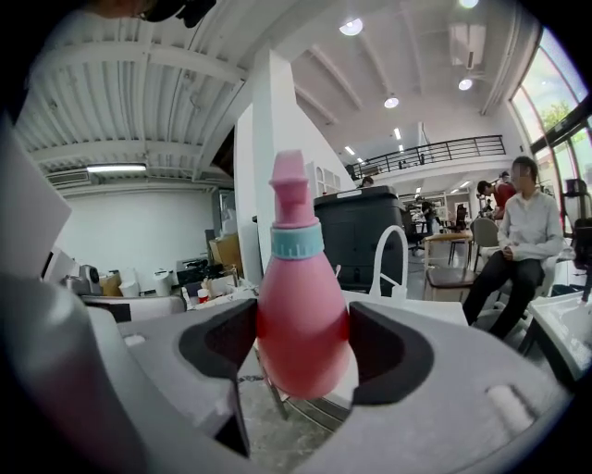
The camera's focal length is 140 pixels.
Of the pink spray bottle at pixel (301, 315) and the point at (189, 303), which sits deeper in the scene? the point at (189, 303)
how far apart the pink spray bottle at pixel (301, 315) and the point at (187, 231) 402.3 cm
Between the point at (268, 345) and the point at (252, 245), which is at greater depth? the point at (252, 245)
